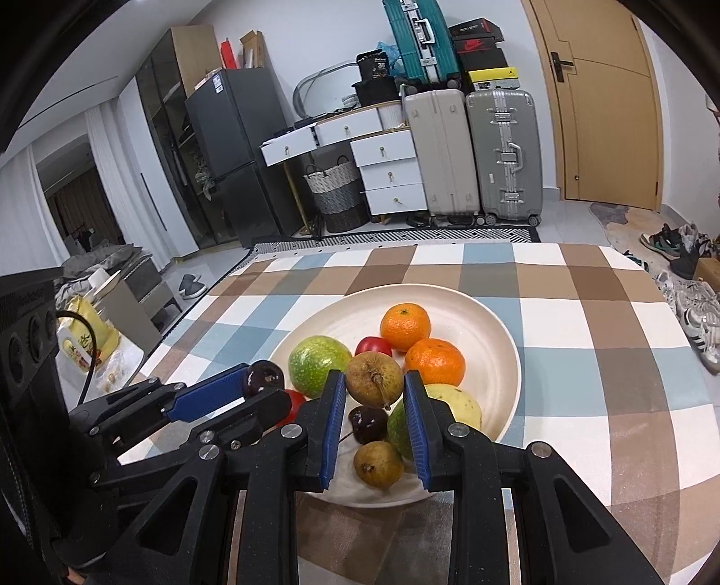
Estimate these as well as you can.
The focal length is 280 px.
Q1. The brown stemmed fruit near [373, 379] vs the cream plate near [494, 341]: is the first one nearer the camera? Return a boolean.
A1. True

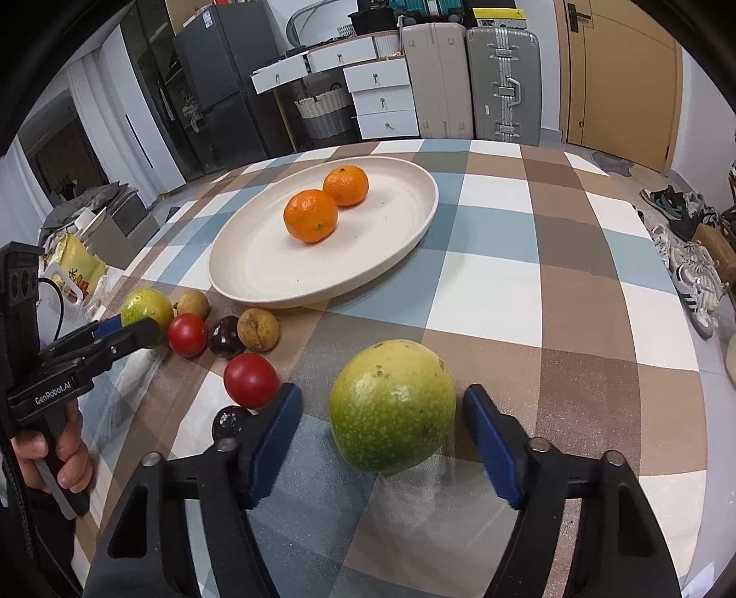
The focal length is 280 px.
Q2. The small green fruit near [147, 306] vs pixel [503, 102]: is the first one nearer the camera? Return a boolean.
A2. True

